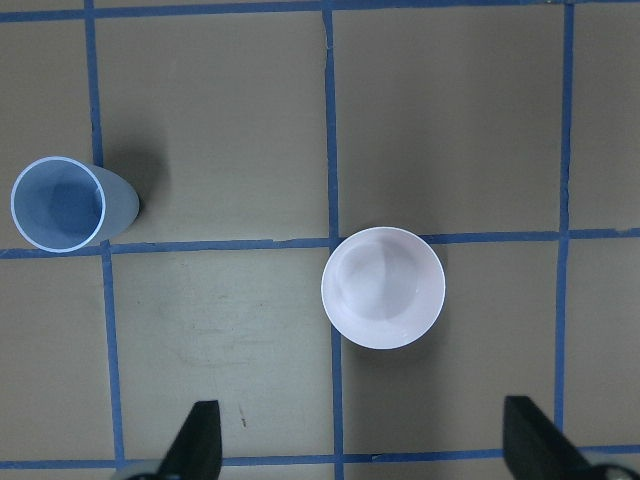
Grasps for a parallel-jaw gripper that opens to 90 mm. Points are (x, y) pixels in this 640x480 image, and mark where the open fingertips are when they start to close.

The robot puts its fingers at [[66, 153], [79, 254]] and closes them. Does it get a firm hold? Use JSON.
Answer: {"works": true}

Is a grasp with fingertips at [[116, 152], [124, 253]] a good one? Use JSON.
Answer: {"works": false, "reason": "slips"}

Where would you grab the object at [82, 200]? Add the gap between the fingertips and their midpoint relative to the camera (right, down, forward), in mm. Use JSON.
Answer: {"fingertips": [[71, 153], [78, 254]], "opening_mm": 90, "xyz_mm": [-220, -33, 412]}

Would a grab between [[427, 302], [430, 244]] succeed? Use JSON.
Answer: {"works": false, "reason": "finger_hits_object"}

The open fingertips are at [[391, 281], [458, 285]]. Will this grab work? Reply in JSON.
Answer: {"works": true}

